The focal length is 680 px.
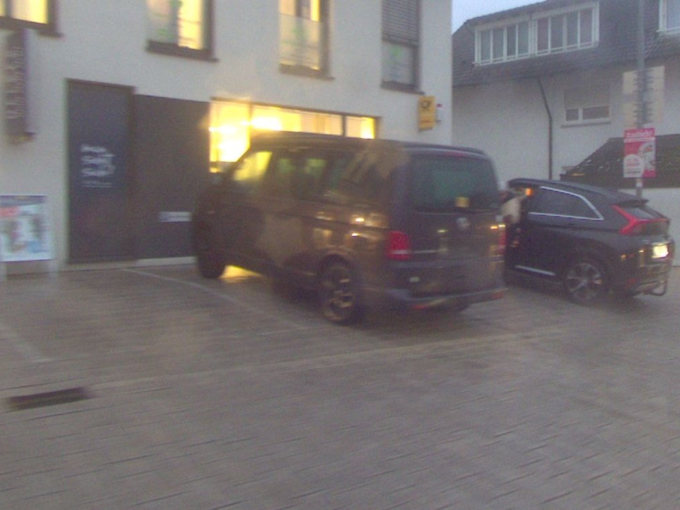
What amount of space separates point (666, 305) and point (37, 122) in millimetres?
9584

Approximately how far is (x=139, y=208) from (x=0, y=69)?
2676mm

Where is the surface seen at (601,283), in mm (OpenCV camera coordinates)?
(3690, 388, 9308)

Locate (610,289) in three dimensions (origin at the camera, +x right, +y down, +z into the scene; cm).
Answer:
(374, 46, 911)

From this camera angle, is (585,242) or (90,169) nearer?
(585,242)

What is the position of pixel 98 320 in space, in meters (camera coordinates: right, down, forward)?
(-2.32, 0.60, 6.85)

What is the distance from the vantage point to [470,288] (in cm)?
712

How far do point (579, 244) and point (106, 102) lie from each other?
295 inches

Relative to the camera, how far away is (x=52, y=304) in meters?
7.40

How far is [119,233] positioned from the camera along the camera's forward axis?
11.1 m

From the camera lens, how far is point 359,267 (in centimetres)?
701

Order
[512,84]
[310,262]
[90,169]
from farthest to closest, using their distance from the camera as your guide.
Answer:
[512,84]
[90,169]
[310,262]

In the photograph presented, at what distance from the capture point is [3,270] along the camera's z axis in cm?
994

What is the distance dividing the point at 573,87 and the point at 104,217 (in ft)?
62.1

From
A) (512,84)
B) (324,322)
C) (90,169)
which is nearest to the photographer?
(324,322)

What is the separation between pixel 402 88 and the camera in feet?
47.1

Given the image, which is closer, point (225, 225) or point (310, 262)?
point (310, 262)

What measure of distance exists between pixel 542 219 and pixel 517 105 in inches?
688

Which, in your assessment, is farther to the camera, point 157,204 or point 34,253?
point 157,204

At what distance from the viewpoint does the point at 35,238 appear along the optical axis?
9563 mm

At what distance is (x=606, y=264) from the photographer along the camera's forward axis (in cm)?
916

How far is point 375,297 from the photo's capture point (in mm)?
6897

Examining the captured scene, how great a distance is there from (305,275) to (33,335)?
9.28ft
